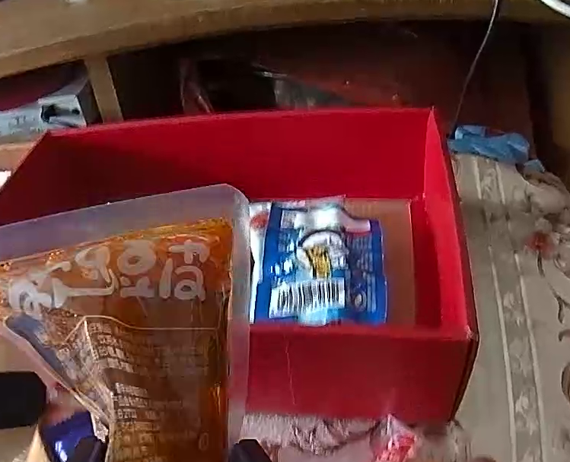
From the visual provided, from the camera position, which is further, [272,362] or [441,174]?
[441,174]

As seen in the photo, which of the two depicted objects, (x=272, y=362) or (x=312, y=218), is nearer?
(x=272, y=362)

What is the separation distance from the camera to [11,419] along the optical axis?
150mm

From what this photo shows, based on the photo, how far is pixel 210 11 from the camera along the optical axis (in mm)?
372

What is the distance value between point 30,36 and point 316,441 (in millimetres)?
370

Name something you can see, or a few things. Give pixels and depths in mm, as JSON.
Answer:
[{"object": "red box", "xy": [351, 368], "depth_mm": 240}, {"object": "orange snack bag", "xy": [145, 340], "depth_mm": 123}, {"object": "blue-white packet", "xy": [320, 270], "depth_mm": 301}]

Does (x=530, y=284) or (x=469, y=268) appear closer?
(x=469, y=268)

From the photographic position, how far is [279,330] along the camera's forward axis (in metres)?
0.231

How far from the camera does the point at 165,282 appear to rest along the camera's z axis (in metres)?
0.123

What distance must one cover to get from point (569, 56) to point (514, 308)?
11.41 inches

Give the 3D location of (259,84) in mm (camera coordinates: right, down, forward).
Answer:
(-19, -135, 512)

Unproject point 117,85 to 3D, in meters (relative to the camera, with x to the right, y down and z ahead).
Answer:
(-0.132, -0.123, 0.442)

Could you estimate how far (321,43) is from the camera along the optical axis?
0.481m

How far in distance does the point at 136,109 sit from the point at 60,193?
0.109 meters

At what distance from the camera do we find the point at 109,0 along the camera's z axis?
0.439 m

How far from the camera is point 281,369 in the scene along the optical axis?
0.812ft

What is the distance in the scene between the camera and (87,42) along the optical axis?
38.1cm
